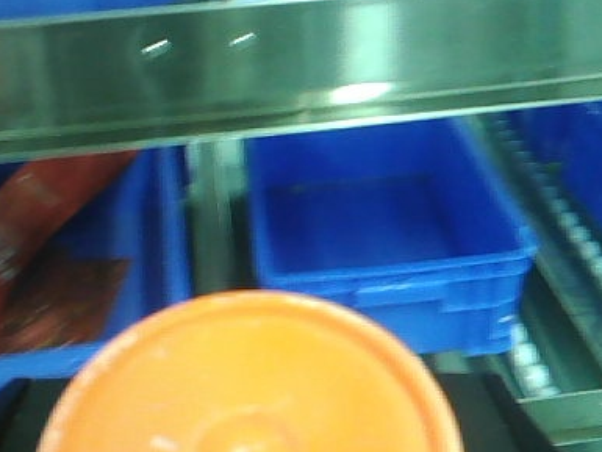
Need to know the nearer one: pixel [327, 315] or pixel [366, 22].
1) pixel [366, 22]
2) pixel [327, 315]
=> 2
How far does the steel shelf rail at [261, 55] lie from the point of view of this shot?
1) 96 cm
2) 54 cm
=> 2
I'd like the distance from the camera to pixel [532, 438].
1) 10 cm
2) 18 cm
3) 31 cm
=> 1
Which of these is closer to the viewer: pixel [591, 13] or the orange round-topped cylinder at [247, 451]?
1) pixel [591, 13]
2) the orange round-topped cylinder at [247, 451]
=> 2
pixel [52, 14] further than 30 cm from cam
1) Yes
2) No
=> 1
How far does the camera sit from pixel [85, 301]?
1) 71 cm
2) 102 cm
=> 2
